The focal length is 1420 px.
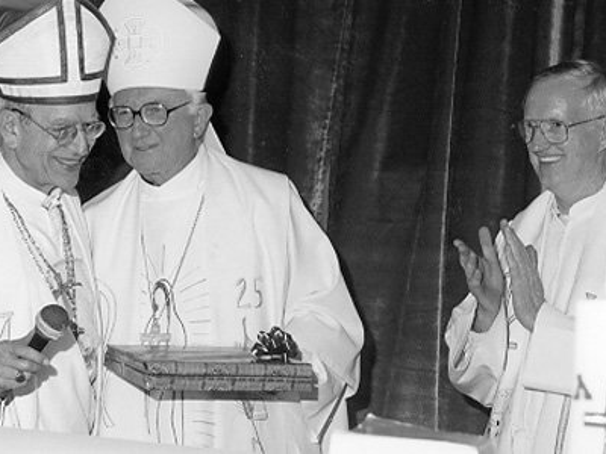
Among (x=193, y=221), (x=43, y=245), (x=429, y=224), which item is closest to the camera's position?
(x=43, y=245)

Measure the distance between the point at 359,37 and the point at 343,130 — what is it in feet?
1.11

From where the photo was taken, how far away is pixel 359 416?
5104 millimetres

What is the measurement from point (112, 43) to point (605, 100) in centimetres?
131

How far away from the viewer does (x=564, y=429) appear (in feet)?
11.9

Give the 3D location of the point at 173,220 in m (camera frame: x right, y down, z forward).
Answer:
(-0.36, -0.02, 3.96)

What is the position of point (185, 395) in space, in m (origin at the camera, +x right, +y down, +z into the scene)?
(-0.32, 0.45, 3.80)

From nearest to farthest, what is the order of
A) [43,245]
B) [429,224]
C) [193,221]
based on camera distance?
[43,245], [193,221], [429,224]

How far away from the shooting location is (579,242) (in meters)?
3.81

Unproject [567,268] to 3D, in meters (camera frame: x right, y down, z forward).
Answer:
(0.71, 0.11, 3.82)

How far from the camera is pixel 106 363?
343cm

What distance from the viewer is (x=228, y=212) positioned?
157 inches

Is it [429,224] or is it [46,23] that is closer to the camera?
[46,23]

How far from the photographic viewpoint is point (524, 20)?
16.1 ft

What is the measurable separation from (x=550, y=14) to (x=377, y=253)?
1.02m

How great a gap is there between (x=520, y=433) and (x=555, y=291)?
1.32 feet

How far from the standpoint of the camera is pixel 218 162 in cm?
405

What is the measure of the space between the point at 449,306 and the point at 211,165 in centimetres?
126

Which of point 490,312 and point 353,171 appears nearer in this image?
point 490,312

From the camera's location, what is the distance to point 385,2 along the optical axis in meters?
5.03

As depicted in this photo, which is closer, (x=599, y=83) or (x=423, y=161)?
(x=599, y=83)

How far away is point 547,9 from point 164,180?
5.47 feet

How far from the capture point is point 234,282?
3.88 m
